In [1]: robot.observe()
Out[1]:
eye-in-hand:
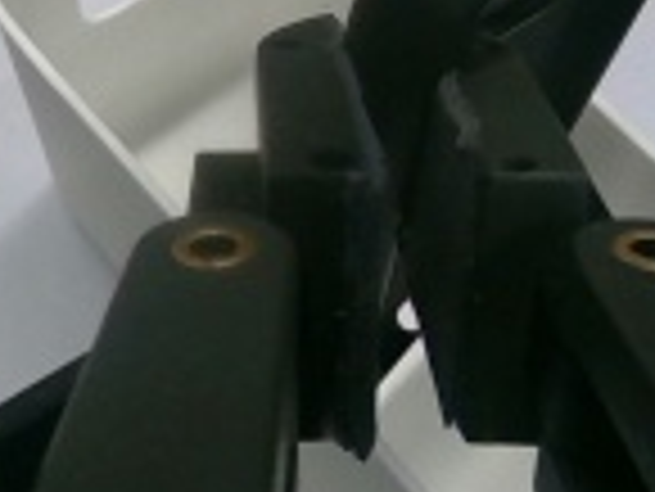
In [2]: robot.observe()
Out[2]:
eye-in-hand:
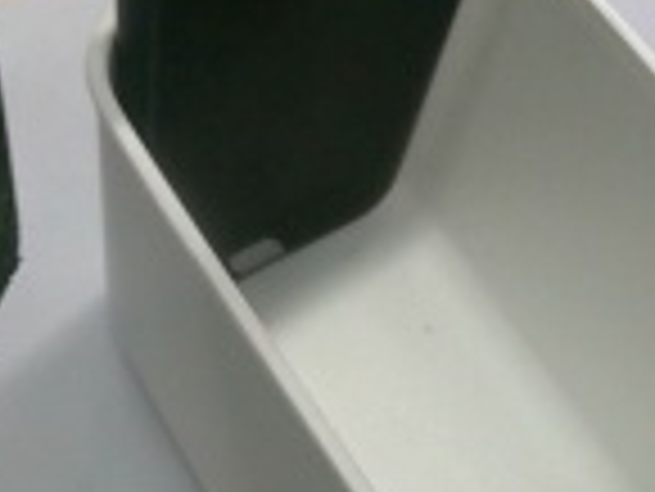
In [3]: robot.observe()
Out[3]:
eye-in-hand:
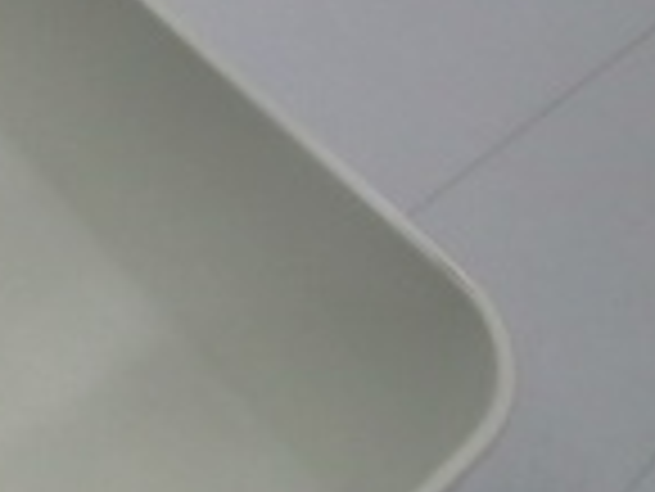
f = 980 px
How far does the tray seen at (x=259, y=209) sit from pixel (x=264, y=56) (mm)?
Approx. 138 mm.
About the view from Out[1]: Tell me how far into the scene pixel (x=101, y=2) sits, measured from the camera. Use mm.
Approx. 330 mm.
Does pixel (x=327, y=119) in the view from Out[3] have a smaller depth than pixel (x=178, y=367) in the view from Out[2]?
No.
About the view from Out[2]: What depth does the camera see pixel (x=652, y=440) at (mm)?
Approx. 221 mm.
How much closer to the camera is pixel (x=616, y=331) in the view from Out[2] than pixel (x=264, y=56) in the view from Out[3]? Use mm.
96 mm.
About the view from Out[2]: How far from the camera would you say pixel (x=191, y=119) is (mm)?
Approx. 181 mm.
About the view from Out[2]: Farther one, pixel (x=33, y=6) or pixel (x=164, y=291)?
Pixel (x=33, y=6).
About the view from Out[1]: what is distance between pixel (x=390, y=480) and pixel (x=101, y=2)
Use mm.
Approx. 214 mm.
